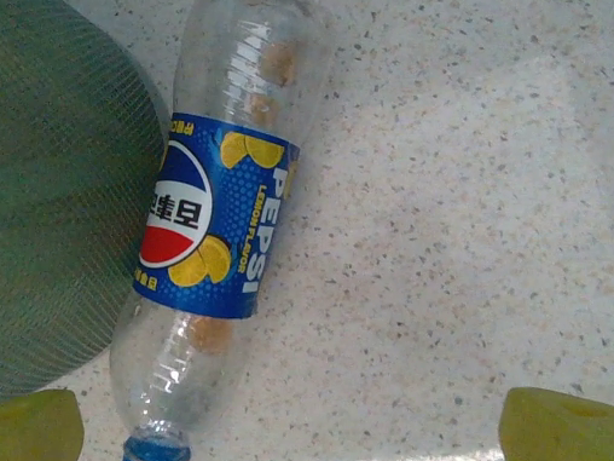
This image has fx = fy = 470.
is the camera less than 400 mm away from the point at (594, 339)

yep

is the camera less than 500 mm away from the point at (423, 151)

yep

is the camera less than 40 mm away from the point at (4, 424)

nope

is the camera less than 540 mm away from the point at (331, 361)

yep

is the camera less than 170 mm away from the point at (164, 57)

nope

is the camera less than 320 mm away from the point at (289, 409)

yep

